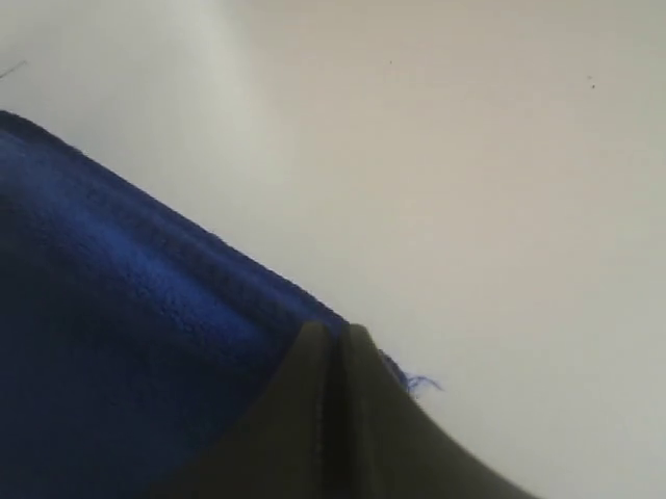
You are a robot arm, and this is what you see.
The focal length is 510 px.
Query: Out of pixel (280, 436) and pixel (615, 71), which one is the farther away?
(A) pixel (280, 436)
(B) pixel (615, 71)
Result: B
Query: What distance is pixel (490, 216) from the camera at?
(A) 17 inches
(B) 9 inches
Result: B
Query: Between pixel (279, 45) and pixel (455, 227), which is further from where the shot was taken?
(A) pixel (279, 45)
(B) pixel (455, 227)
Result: A
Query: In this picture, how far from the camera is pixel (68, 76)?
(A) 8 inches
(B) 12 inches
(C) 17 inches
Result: B
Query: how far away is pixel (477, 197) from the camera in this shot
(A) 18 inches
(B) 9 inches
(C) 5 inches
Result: B
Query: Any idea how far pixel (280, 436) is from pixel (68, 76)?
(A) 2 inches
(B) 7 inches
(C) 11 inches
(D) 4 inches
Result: C
